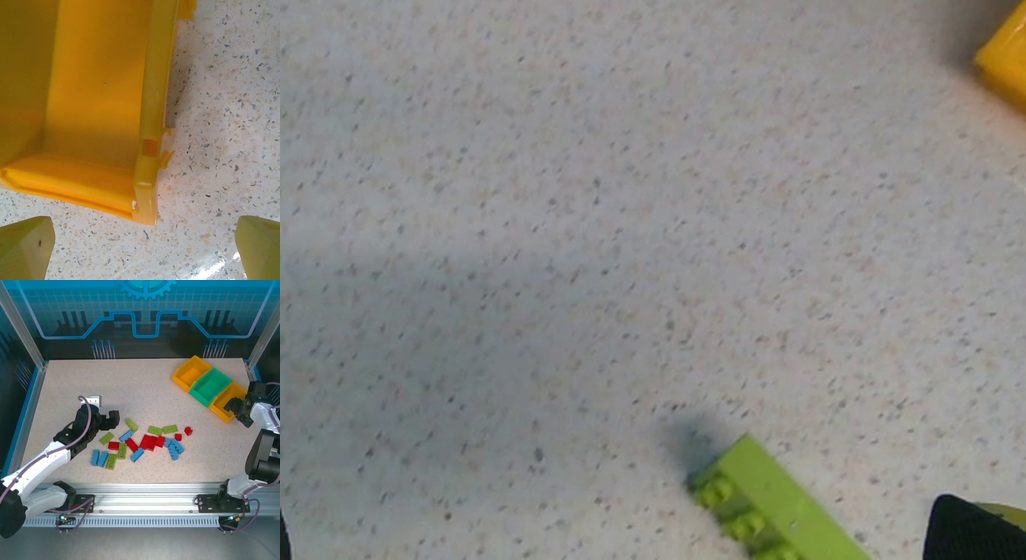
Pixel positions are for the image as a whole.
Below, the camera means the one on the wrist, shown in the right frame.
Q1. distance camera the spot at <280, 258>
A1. 0.27 meters or so.

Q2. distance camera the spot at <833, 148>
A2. 0.40 meters or so.

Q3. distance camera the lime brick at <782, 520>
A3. 0.24 meters or so.

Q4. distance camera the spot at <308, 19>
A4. 0.34 meters or so.

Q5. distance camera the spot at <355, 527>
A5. 0.23 meters or so.

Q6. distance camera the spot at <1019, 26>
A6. 0.43 meters or so.

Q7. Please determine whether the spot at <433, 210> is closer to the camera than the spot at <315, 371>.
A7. no

